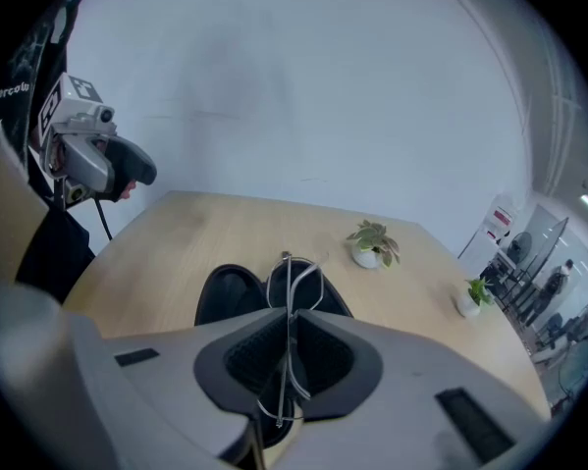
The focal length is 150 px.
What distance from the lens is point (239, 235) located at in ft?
0.883

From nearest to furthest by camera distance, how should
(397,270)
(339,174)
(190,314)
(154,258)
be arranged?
(190,314), (154,258), (397,270), (339,174)

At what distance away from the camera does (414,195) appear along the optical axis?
0.588m

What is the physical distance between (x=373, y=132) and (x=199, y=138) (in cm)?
56.5

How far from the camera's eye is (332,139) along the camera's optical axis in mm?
418

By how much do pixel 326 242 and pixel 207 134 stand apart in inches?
17.95

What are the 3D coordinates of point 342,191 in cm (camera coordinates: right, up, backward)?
(18.1, 16.2, -53.1)

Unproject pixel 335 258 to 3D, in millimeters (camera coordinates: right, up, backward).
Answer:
(79, -45, -277)

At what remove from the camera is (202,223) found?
275 millimetres

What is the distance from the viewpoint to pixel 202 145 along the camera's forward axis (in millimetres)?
367

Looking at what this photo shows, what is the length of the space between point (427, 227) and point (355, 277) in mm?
862

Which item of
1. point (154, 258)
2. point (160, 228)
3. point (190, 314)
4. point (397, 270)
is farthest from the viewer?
point (397, 270)

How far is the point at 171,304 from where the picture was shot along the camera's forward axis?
13.6 centimetres

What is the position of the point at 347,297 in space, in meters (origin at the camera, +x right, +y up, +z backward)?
(0.080, -0.095, -0.207)

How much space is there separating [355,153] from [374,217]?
245mm

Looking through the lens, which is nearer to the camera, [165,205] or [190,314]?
[190,314]

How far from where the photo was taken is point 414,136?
0.426 meters

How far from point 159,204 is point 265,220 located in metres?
0.284

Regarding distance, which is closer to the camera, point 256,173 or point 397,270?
point 397,270

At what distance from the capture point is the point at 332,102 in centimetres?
35.0

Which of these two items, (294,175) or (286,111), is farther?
(294,175)

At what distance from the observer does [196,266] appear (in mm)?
191

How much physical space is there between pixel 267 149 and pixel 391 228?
49.5cm
